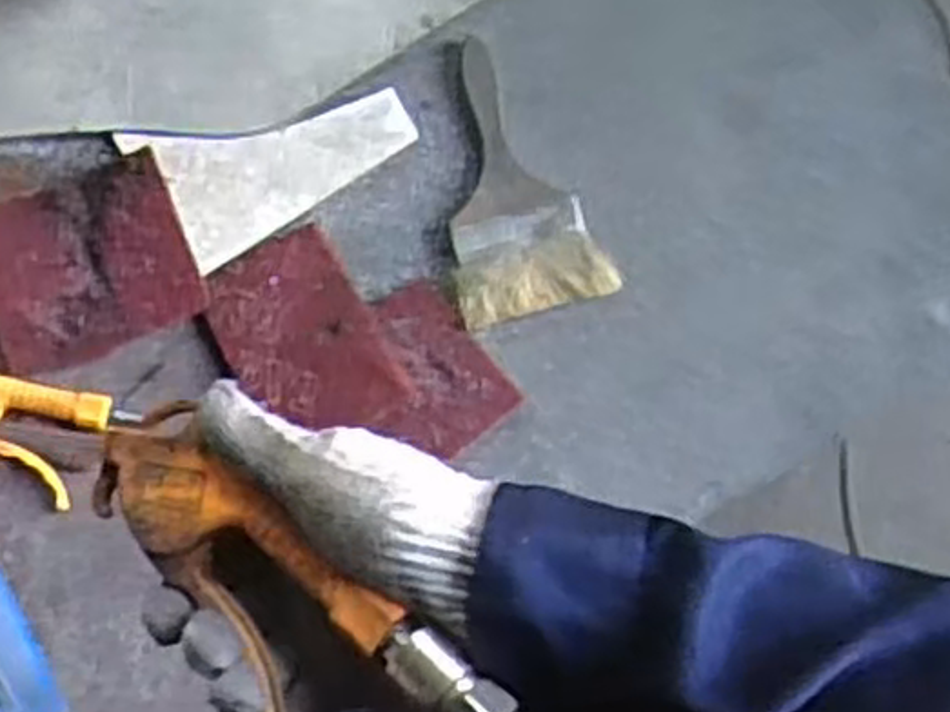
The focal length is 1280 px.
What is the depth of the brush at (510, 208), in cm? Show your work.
Edges: (461, 40), (604, 298)
Physical size across the line of sight ≈ 20.8 cm
Size in pixels = sqrt((604 - 461)^2 + (298 - 40)^2) = 295 px
Depth = focal length * physical size / size in pixels = 1280 * 20.8 / 295 = 90.3 cm
